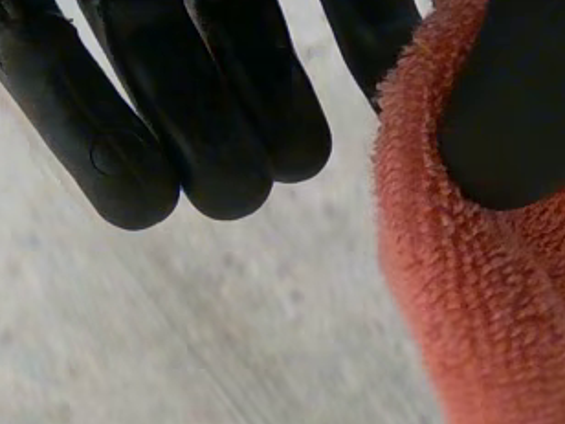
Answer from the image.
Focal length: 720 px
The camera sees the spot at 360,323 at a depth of 75 centimetres.
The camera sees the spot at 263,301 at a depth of 72 centimetres.
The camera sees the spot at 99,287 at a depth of 67 centimetres.
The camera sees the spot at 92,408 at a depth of 64 centimetres.
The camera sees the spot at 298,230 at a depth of 76 centimetres.
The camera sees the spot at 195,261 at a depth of 71 centimetres.
